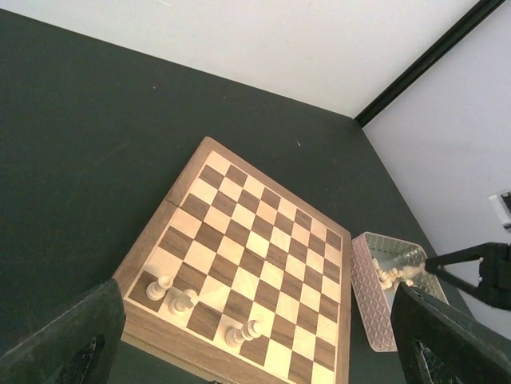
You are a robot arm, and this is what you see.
(1) Work out how far left or right the board at (235,239) is from the claw. [cm] Roughly is fine. Spell it out.
Solution: left three centimetres
(2) Forward distance along the gripper's pointing direction, fingertips to the board at (235,239), in cm? Roughly is fine. Spell it out.
Solution: twenty-five centimetres
